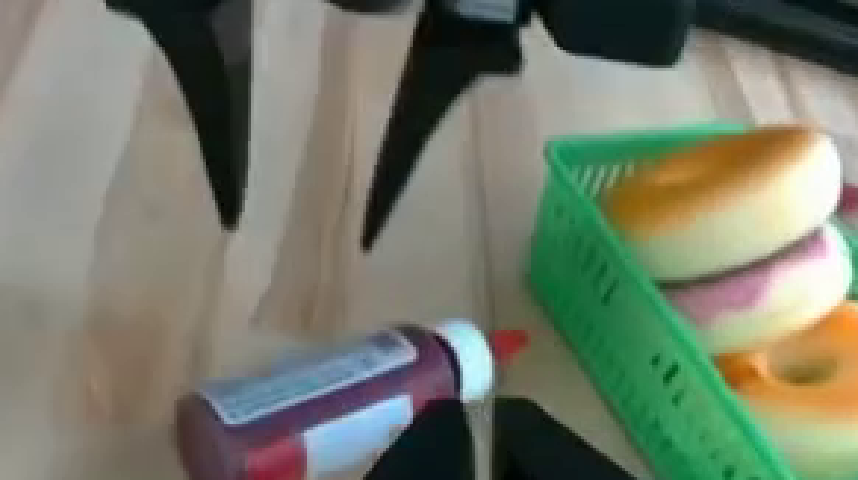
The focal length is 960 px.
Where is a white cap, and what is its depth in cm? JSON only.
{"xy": [461, 337], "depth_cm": 29.8}
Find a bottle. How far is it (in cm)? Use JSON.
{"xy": [290, 425], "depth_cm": 25.8}
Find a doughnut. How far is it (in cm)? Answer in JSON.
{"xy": [835, 387], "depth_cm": 30.9}
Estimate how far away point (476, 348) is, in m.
0.299
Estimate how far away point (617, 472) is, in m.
0.085
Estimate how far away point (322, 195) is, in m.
0.367
